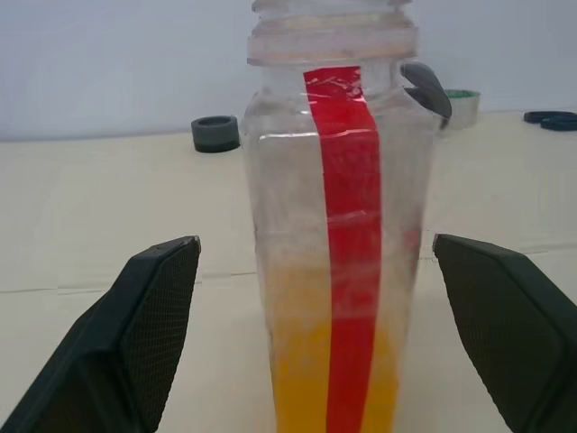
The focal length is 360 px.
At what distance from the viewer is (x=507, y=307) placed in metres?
0.070

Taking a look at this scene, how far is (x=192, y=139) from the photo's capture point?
0.495 m

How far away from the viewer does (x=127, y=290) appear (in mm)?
66

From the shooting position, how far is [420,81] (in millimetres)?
394

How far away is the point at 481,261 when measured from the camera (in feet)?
0.259

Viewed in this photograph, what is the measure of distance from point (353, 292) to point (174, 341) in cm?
4.4

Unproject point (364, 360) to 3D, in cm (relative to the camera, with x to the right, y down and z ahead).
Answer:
(2.1, 3.9, 9.7)

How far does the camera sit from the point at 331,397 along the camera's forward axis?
4.09 inches

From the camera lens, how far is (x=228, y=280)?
222 mm

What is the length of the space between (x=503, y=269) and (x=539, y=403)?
0.96 inches

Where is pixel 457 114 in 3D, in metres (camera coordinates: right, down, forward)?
(0.226, -0.140, 0.472)

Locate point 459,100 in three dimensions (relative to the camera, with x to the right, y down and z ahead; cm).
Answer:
(22.5, -15.7, 46.5)

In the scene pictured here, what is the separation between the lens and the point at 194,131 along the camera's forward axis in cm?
44.4

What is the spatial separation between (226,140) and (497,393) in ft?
1.346

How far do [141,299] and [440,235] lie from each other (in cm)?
7.5

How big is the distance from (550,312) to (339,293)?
1.72 inches

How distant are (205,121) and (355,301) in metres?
0.429

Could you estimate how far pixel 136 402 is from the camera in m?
0.062
